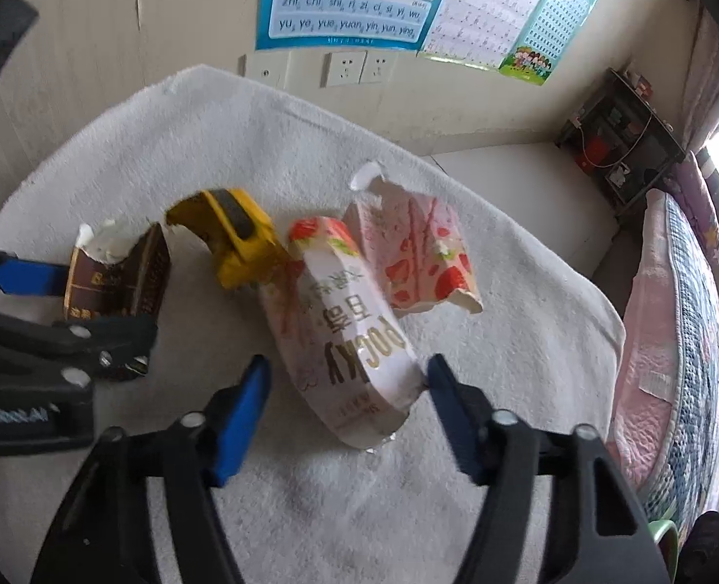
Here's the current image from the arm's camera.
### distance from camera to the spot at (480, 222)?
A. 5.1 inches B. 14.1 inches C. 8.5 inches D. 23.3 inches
C

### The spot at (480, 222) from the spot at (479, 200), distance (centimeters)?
2.3 centimeters

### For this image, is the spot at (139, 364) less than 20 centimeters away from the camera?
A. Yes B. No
A

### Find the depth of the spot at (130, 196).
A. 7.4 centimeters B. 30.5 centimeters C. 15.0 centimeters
C

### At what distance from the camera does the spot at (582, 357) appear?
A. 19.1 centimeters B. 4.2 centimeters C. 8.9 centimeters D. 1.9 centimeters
A

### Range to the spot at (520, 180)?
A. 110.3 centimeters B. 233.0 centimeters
A

